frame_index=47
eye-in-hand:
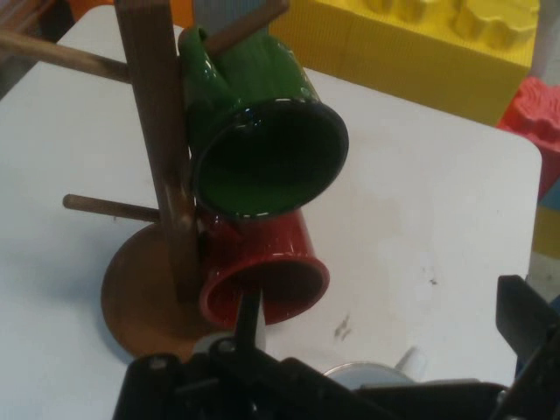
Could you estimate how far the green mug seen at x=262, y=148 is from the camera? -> Its depth is about 333mm.
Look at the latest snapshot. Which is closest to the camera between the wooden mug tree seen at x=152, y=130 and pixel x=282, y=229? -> That's the wooden mug tree seen at x=152, y=130.
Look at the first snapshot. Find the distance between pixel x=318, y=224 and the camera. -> About 524mm.
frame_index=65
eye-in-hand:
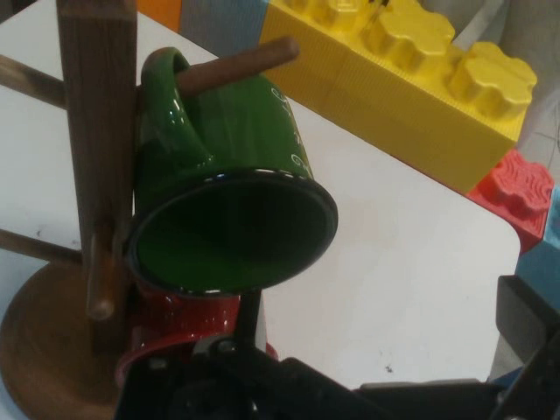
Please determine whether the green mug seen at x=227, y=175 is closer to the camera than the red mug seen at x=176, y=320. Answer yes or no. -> yes
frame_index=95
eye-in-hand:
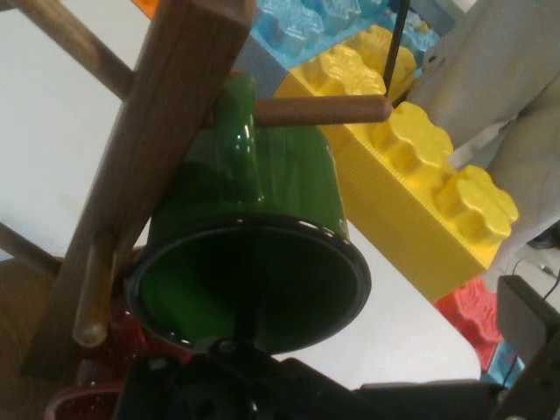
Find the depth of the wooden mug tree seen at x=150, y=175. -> Close to 178mm.
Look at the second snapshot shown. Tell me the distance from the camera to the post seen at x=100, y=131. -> It's 186mm away.
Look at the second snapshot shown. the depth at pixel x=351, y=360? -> It's 439mm away.
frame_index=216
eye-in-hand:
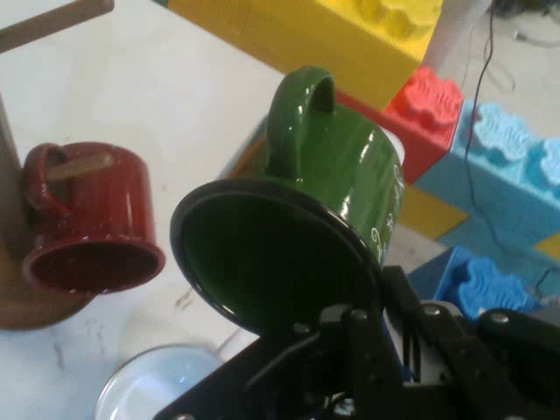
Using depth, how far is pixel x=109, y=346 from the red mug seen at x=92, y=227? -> Around 139mm.
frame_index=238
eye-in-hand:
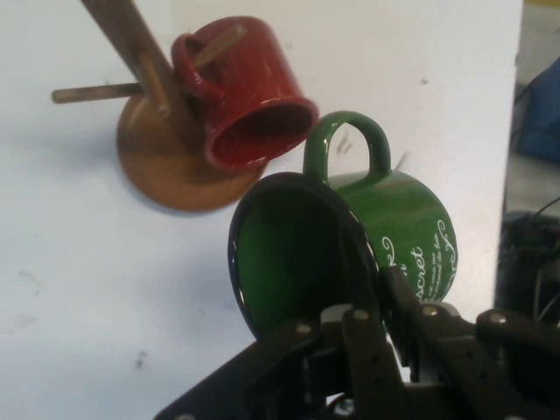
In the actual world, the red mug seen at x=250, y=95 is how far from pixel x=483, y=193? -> Around 242mm, point to point.
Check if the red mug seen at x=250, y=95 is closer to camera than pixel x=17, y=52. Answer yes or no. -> yes
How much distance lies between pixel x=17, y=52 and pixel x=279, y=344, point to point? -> roughly 513mm
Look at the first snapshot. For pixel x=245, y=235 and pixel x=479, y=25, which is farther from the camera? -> It would be pixel x=479, y=25.
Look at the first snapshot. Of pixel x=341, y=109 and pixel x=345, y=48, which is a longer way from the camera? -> Pixel x=345, y=48 is deeper.
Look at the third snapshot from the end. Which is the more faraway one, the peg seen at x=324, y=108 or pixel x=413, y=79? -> I think pixel x=413, y=79.
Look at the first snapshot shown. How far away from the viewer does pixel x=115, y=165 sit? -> About 540mm from the camera.
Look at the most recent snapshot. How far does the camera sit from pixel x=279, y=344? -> I'd estimate 129mm.
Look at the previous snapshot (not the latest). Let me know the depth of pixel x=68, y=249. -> Maybe 412mm.
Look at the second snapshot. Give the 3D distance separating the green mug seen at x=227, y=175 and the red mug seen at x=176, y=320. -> Best guess: 133mm.
